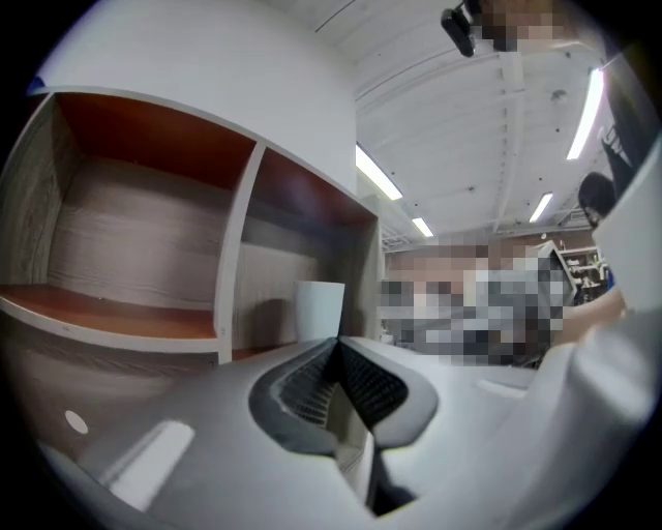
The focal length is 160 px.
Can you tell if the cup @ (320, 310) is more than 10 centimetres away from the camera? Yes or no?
yes

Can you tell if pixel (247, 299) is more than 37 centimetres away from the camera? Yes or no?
no

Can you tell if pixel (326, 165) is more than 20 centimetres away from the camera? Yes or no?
yes

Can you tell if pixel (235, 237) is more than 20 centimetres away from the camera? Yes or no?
no

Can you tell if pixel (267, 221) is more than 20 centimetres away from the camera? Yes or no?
yes

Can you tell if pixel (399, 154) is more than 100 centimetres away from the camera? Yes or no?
yes

